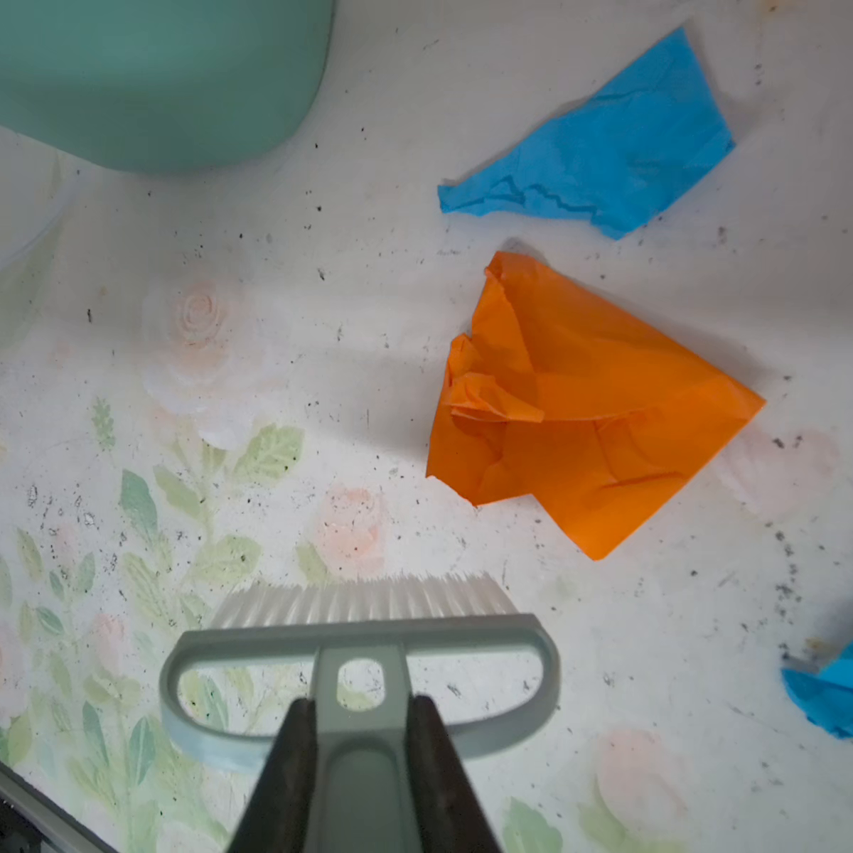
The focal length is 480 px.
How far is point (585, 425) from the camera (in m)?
0.19
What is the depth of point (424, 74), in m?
0.21
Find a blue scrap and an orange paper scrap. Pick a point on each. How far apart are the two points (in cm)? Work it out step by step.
Blue scrap: at (601, 162), depth ≈ 18.1 cm
Orange paper scrap: at (578, 413), depth ≈ 18.4 cm
Difference across the image ≈ 8.9 cm
Depth difference = 18.4 - 18.1 = 0.3 cm
Distance = √(difference across the image² + depth difference²) = √(8.9² + 0.3²) = 8.9 cm
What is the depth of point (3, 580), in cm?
40.8
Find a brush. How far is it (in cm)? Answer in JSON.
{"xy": [358, 628], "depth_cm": 11.6}
